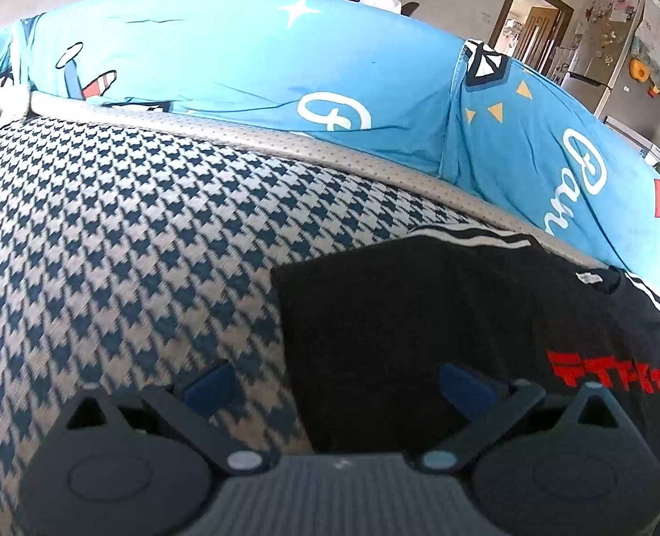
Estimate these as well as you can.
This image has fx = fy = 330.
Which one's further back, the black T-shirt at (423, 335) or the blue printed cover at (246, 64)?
the blue printed cover
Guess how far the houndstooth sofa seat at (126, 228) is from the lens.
197 millimeters
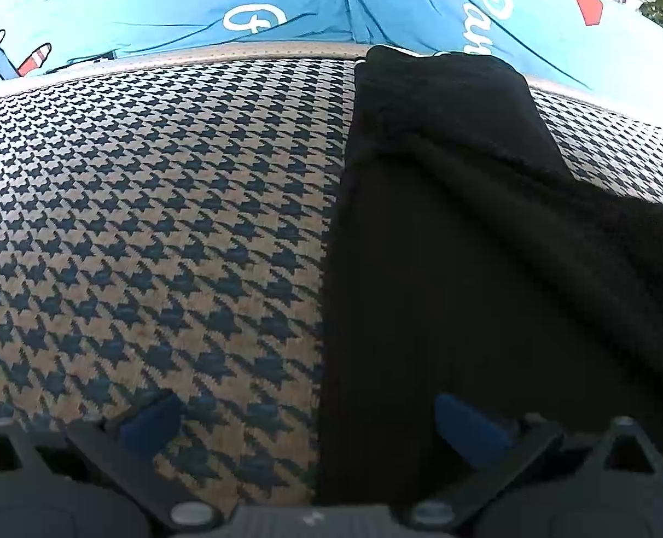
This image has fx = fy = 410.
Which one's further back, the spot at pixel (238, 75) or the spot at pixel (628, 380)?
the spot at pixel (238, 75)
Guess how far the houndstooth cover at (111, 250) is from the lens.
211 millimeters
